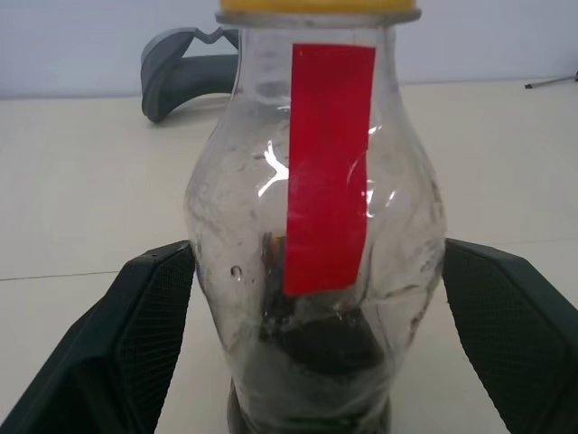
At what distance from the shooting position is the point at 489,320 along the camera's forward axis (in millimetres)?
75

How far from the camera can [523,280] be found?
6.8cm

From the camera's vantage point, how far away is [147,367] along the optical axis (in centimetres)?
6.7

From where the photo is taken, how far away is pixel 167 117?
41.4 cm

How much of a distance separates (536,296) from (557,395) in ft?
0.054

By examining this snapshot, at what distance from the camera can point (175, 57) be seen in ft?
1.132

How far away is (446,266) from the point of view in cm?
9.1

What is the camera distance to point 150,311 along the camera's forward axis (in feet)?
0.225

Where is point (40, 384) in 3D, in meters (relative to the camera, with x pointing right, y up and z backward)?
(-0.039, -0.026, -0.055)

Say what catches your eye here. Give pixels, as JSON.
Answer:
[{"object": "bottle", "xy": [312, 225]}, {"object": "little dark drink", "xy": [315, 340]}]

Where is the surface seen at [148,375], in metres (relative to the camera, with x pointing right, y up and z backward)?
(-0.026, -0.030, -0.067)

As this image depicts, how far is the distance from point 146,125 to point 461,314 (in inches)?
15.58

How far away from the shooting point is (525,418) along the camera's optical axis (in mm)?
65

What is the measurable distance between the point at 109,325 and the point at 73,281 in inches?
7.30

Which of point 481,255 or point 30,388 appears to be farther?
point 481,255
